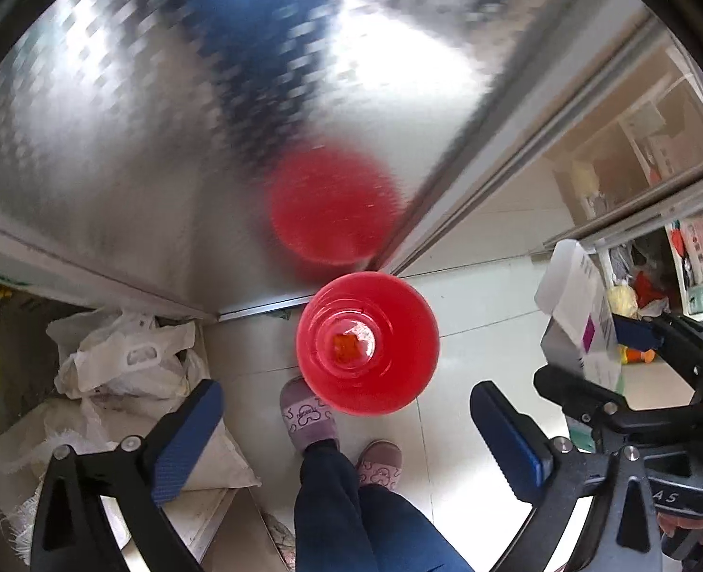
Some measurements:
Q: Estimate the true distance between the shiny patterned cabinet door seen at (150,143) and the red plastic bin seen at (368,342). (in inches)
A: about 20.2 inches
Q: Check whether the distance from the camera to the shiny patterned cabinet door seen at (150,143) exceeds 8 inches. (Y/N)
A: N
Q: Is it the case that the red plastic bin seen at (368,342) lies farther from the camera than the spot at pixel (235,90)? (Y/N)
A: Y
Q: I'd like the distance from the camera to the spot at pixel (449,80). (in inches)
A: about 3.8 inches
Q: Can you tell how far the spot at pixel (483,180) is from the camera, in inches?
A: about 8.5 inches
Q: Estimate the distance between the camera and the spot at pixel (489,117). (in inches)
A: about 4.9 inches
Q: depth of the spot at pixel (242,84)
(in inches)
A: about 3.2 inches
